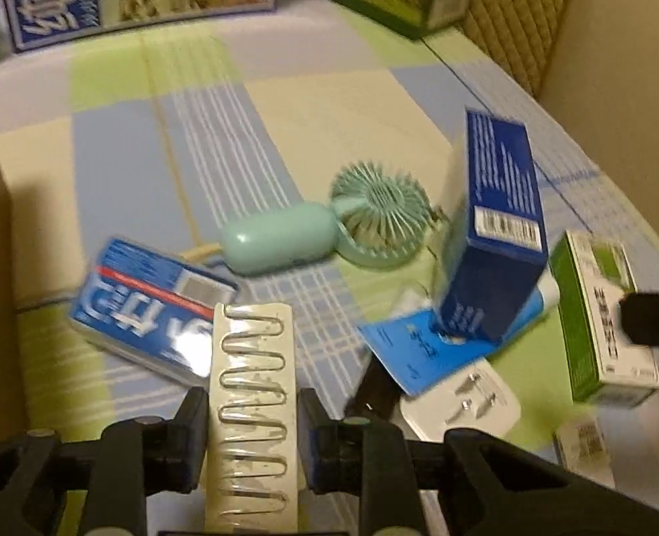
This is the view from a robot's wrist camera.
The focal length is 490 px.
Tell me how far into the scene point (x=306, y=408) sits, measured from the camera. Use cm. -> Looks like 12.7 cm.
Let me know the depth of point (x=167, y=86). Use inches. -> It's roughly 15.2 in from the lens.
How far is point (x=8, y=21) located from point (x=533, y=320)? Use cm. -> Best guess: 50.4 cm.
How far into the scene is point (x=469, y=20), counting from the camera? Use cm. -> That's 72.9 cm.
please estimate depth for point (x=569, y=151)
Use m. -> Its depth is about 0.439 m.
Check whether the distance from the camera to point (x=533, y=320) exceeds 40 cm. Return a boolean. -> False
